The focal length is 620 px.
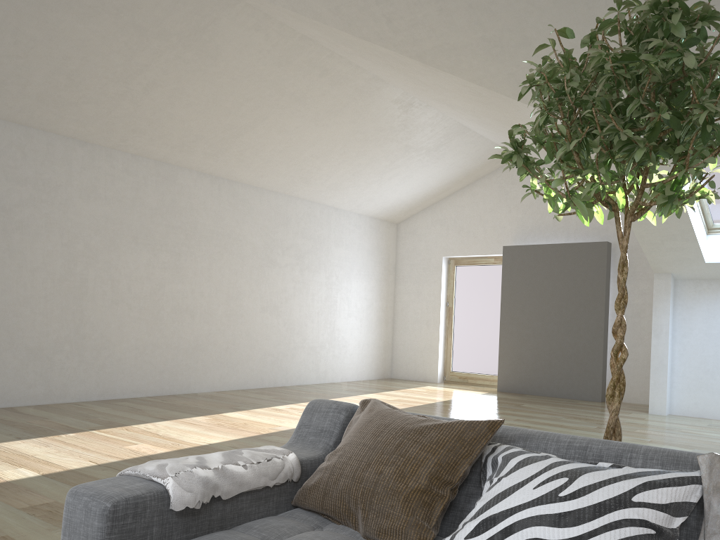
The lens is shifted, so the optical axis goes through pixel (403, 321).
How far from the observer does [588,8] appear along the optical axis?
432 cm

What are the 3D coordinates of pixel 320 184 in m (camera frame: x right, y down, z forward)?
(-1.19, -1.97, 8.97)

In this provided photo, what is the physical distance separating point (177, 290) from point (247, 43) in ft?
10.2

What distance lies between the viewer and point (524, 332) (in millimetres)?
9371

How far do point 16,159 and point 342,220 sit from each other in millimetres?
4789

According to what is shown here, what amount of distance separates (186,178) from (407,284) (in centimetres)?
449

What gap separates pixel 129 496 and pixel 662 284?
7.25 metres

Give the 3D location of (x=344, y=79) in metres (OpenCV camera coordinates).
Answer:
(-0.63, -2.63, 6.77)

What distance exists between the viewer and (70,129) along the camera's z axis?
6.37m

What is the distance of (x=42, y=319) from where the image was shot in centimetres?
633

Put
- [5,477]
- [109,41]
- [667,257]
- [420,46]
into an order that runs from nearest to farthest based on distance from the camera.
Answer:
[5,477], [420,46], [109,41], [667,257]

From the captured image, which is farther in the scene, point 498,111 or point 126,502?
point 498,111

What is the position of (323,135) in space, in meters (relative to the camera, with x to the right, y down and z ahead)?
(-0.98, -2.31, 7.74)

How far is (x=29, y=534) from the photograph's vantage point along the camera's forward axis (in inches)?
105

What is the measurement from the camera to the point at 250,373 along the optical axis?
8.55 metres

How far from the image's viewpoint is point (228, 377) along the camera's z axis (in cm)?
825

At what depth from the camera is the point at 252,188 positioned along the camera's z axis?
27.8ft

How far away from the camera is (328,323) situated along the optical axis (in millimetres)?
9797

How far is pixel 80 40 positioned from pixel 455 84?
3.25 meters

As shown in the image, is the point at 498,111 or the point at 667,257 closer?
the point at 498,111

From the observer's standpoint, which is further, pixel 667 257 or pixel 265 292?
pixel 265 292

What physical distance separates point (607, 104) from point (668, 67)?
17cm

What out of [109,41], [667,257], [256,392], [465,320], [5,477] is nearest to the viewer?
[5,477]
